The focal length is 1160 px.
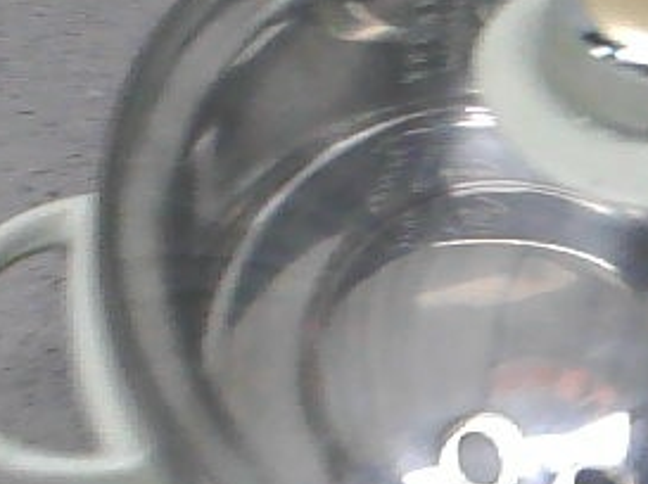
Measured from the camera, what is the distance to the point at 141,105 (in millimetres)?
301

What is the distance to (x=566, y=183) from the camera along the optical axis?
250mm

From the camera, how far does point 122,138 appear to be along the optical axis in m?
0.291

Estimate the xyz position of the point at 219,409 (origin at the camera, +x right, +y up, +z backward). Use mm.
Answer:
(-22, -35, -259)

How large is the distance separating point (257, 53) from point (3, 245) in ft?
0.308

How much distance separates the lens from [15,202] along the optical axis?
449mm

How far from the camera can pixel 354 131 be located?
0.354 meters

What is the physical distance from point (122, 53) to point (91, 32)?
1.9cm

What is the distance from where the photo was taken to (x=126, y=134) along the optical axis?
0.292 metres

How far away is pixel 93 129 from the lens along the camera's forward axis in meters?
0.471

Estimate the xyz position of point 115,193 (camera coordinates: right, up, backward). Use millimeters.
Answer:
(-50, 12, -280)

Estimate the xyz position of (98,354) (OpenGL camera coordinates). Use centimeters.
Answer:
(-5.0, -2.5, -26.9)

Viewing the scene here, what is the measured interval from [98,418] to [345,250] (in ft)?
0.326

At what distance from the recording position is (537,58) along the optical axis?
25.7 centimetres

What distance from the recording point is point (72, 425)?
0.396 meters

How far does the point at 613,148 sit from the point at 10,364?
239mm
